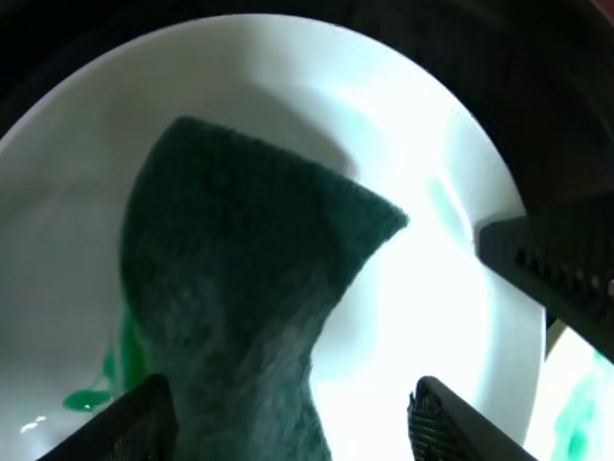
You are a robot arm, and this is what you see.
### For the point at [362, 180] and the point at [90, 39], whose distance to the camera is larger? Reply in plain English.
Of the point at [362, 180] and the point at [90, 39], the more distant from the viewpoint is the point at [362, 180].

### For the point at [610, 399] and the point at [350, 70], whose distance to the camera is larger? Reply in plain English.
Of the point at [610, 399] and the point at [350, 70], the more distant from the viewpoint is the point at [610, 399].

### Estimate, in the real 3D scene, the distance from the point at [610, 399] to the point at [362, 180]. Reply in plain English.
Straight-line distance, the point at [610, 399] to the point at [362, 180]: 15.3 cm.

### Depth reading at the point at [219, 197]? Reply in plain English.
The camera sees the point at [219, 197] at a depth of 14.4 cm.

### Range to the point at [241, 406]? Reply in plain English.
The z-distance from the camera to the point at [241, 406] is 14.4 cm.

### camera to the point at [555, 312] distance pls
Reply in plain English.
The z-distance from the camera to the point at [555, 312] is 14.9 cm.

